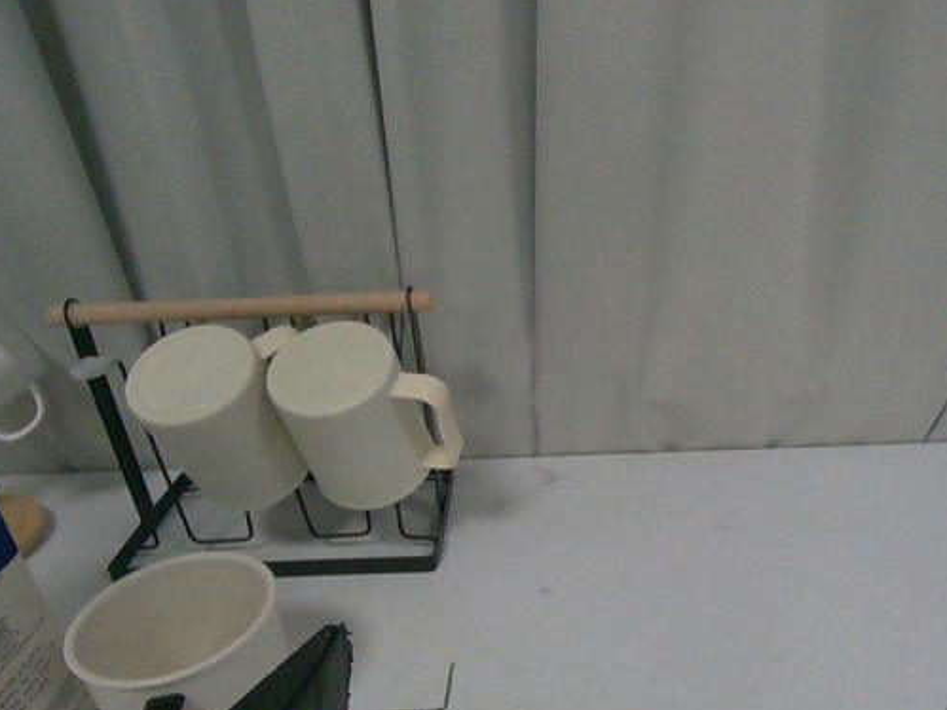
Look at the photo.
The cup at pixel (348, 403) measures 8 centimeters across.
